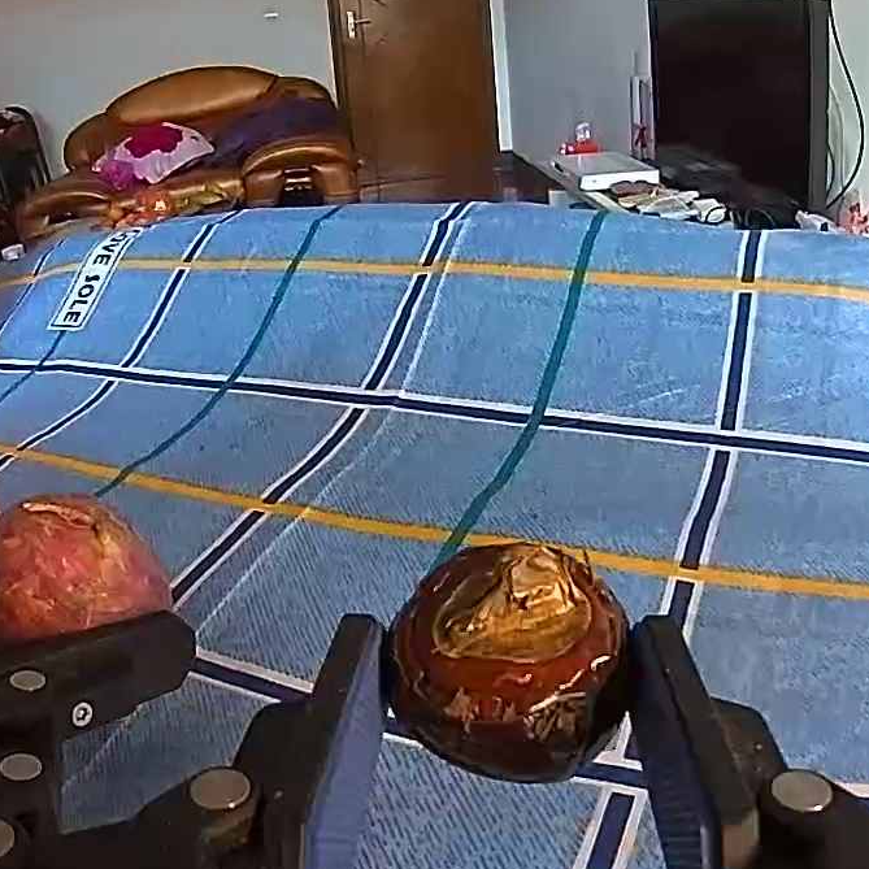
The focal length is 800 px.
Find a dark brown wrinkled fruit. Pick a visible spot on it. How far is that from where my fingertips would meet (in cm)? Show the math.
Where the fingertips would meet: pixel (508, 651), depth ≈ 12.9 cm
Dark brown wrinkled fruit: pixel (509, 661), depth ≈ 10.7 cm
Ahead = object depth − fingertip depth = 10.7 − 12.9 = -2.2 cm
Right of the fingertips ≈ 0.0 cm
Down from the fingertips ≈ -0.5 cm
Total distance = √(ahead² + right² + down²) = √((-2.2)² + 0.0² + (-0.5)²) = 2.3 cm
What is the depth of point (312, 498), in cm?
29.4
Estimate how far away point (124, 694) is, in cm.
14.0
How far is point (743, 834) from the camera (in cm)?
6.9
